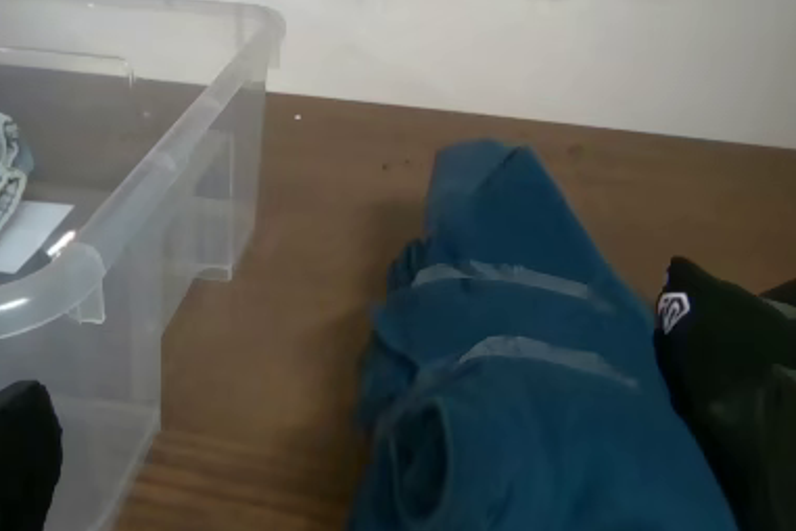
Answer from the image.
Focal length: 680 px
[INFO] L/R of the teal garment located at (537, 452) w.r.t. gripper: right
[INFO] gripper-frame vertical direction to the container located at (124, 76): down
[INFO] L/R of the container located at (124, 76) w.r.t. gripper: left
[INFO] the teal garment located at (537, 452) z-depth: 20.0 cm
